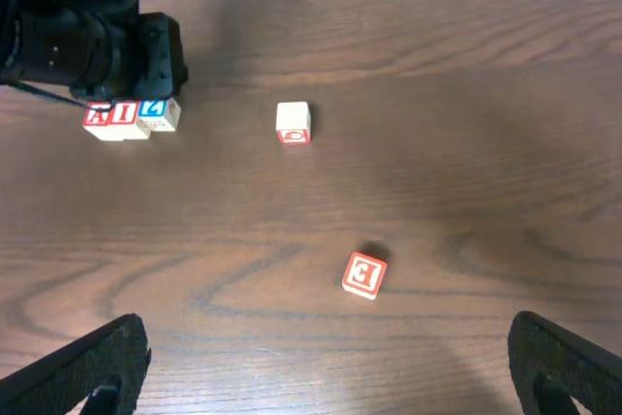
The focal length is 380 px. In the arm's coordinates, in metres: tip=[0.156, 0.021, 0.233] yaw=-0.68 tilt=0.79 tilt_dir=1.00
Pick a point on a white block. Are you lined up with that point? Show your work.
White block: pixel (158, 111)
Where the gripper would land if lowered vertically: (354, 346)
Offset right in the picture ≈ -0.195 m
Offset up in the picture ≈ 0.223 m
Picture right, in the arm's axes = (cos(yaw), sin(yaw)) = (cos(-0.68), sin(-0.68)) = (0.778, -0.629)
Picture up, in the arm's axes = (-sin(yaw), cos(yaw)) = (0.629, 0.778)
Move = offset right × picture right + offset up × picture up = -0.195 × (0.778, -0.629) + 0.223 × (0.629, 0.778) = (-0.011, 0.296) m
Goal = tip + move = (0.156, 0.021) + (-0.011, 0.296) = (0.145, 0.317) m
Distance to move = √((-0.011)² + 0.296²) = 0.296 m
Lined up (within 0.02 m)? 0.296 ≥ 0.02, so no
